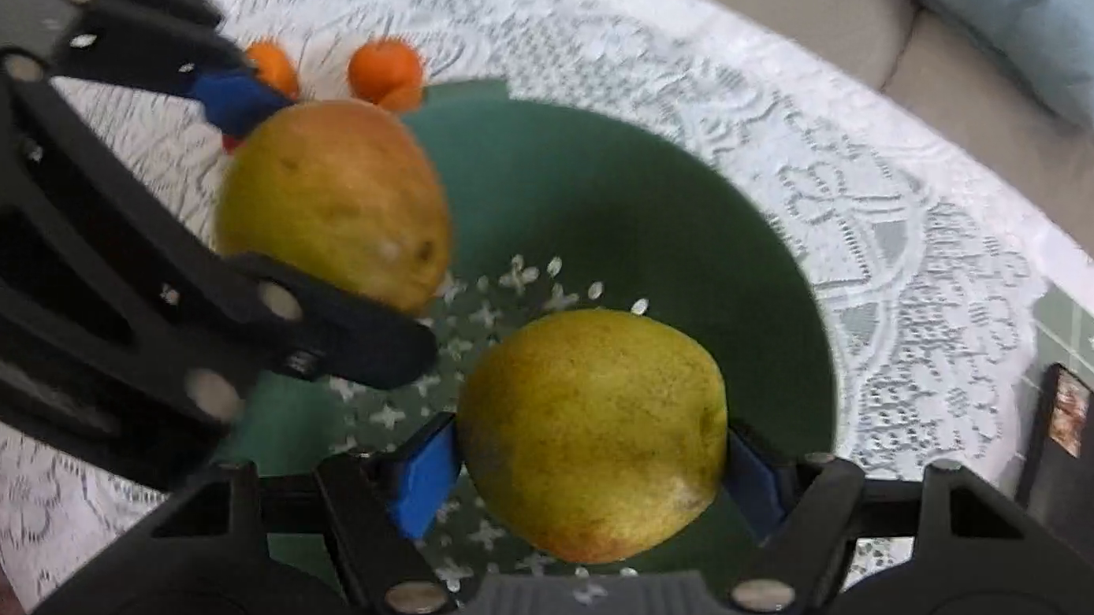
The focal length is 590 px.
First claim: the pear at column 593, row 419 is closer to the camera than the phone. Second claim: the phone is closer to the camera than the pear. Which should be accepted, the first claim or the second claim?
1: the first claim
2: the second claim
1
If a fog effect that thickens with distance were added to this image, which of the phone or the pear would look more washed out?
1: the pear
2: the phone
2
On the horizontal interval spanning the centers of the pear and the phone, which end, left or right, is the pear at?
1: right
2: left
2
